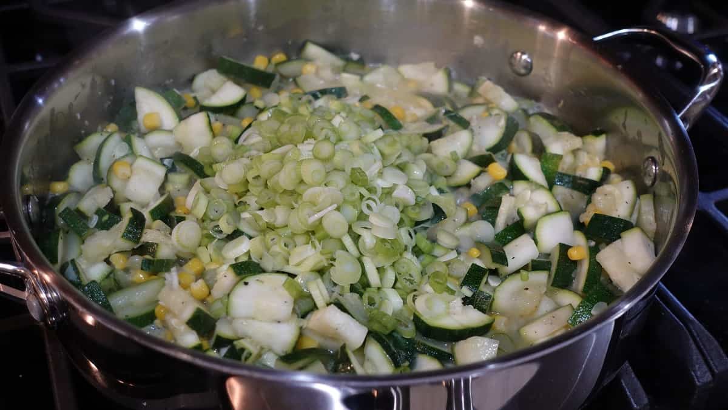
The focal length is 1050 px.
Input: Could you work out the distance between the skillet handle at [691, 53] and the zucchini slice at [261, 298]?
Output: 0.243 metres
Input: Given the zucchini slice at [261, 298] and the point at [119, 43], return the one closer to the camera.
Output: the zucchini slice at [261, 298]
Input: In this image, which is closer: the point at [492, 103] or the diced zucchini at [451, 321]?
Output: the diced zucchini at [451, 321]
